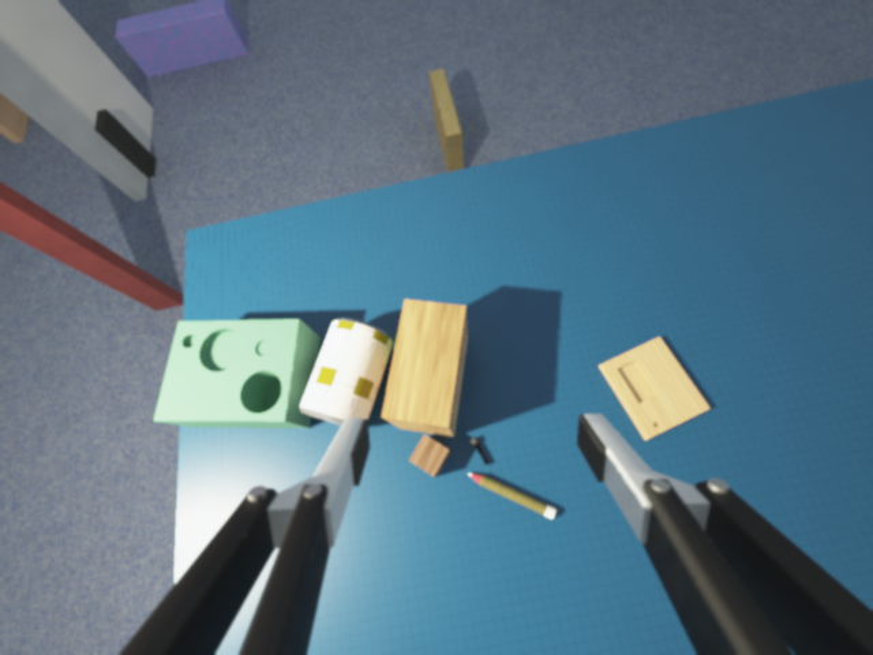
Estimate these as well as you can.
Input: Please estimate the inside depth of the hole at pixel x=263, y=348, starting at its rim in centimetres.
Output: 0.3cm
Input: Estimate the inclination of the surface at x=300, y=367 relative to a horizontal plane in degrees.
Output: 90°
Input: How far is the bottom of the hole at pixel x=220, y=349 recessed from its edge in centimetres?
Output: 1.1cm
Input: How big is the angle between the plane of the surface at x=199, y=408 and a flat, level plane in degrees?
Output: 0°
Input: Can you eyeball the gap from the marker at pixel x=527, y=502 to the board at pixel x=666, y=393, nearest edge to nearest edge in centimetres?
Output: 12.4cm
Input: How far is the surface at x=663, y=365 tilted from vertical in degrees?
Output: 90°
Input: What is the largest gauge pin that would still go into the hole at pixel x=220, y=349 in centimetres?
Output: 5.1cm
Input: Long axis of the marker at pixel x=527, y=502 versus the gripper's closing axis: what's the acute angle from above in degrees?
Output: 25°
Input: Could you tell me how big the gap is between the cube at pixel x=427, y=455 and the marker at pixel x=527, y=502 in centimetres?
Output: 2.8cm
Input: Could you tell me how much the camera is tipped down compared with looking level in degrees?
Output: 69°
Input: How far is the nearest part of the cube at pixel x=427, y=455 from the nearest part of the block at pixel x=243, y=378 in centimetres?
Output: 13.0cm
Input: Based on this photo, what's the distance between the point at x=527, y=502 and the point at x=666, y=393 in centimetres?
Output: 19.6cm
